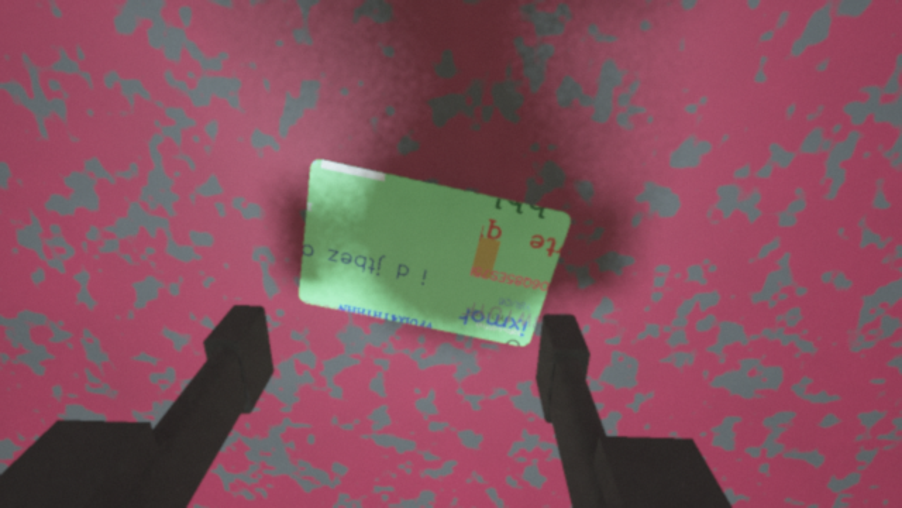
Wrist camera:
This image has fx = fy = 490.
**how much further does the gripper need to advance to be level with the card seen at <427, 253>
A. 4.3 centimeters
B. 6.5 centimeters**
A

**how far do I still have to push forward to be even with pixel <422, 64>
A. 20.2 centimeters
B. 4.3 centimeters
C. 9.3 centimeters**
B

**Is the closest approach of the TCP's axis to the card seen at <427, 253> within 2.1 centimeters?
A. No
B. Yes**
B

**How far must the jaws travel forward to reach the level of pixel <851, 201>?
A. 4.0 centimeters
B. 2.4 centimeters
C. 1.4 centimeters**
A

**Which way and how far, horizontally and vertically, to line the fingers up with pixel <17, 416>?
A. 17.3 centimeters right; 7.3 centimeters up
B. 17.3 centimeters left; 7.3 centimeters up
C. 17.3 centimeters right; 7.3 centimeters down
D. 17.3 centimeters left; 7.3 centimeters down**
D

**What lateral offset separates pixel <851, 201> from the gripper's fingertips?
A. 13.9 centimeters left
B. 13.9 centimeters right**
B

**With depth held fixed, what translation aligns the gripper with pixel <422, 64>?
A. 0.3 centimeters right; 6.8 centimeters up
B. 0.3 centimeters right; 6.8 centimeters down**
A

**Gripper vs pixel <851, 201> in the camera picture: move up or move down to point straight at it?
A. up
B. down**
A

